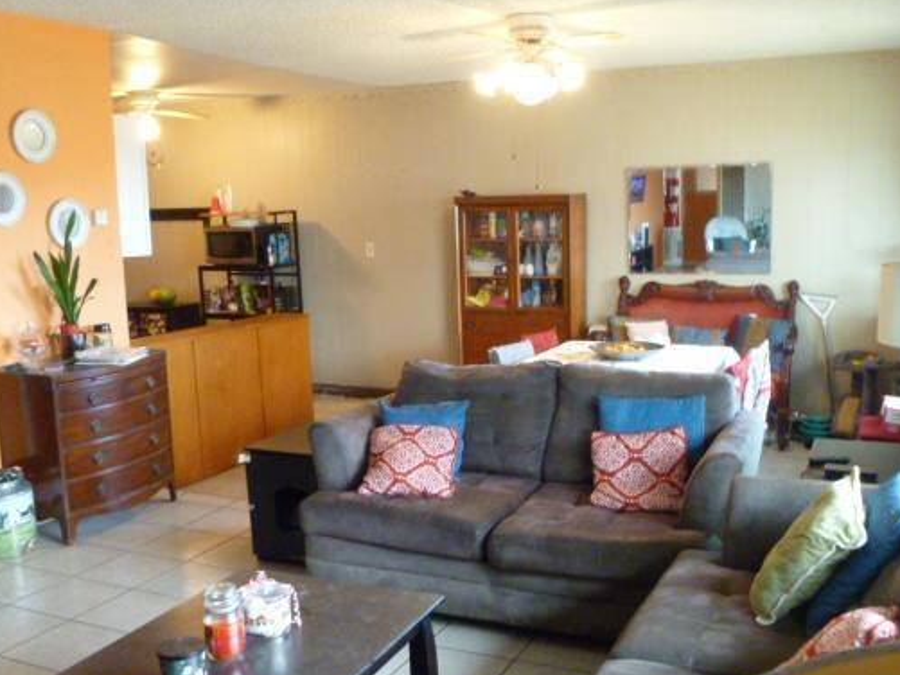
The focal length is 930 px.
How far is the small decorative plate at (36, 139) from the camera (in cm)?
453.9
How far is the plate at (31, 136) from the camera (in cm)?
453.9
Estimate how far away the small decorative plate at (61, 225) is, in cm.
465.6
